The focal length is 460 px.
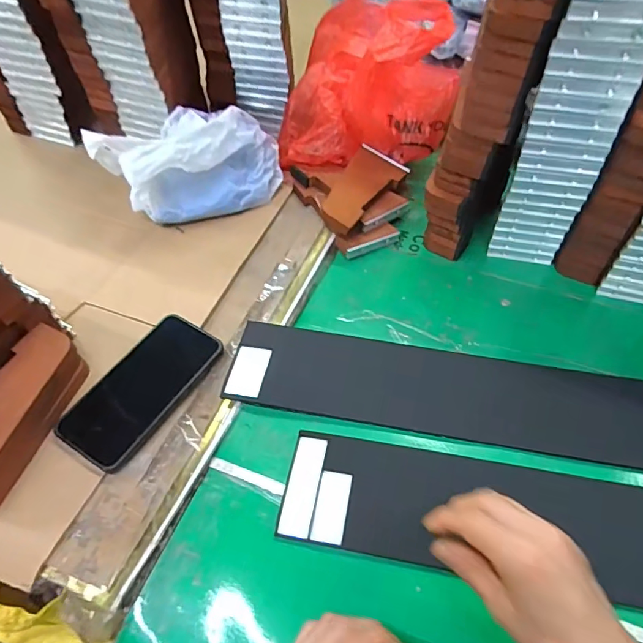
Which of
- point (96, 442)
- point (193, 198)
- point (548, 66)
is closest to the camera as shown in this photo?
point (548, 66)

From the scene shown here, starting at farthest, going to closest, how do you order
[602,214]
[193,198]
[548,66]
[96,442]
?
[193,198] > [602,214] > [96,442] > [548,66]

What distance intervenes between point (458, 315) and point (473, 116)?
21.0cm

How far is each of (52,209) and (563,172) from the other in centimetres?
62.6

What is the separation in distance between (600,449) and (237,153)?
563 mm

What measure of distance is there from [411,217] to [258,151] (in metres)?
0.225

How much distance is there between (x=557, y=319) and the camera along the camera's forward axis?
20.53 inches

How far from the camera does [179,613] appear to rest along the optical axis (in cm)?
36.1

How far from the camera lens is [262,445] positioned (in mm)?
439

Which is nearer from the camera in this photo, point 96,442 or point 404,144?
point 96,442

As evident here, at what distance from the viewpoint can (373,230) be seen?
597mm

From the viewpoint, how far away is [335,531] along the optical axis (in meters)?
0.384

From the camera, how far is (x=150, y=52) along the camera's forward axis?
0.558 metres

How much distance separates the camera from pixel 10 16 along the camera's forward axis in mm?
576

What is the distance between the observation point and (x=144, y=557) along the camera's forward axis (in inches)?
14.99

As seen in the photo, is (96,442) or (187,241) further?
(187,241)

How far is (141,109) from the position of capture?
63.7 centimetres

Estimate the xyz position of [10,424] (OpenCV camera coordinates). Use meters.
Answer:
(-0.268, 0.089, 0.406)

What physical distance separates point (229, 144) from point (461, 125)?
0.933 ft

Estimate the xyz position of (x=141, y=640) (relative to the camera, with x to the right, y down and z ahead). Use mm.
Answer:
(-137, 244, 352)

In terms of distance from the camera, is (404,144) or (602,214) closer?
(602,214)

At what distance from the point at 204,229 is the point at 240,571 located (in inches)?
16.35

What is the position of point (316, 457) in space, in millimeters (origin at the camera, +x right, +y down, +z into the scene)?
(-4, 126, 425)
